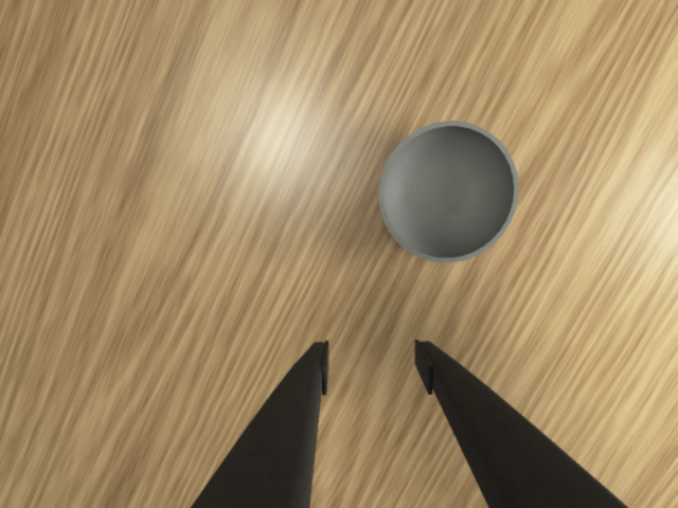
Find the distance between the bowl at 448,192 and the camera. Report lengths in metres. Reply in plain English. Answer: 0.260 m from the camera.
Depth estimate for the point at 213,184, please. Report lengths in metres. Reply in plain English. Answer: That's 0.260 m.
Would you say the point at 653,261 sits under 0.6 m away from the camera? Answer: yes
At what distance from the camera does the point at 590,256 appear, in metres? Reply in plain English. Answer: About 0.272 m from the camera.
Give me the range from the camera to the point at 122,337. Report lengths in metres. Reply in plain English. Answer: That's 0.276 m.
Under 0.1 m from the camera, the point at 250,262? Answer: no
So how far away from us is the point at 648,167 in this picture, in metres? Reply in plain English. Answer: It's 0.263 m away.
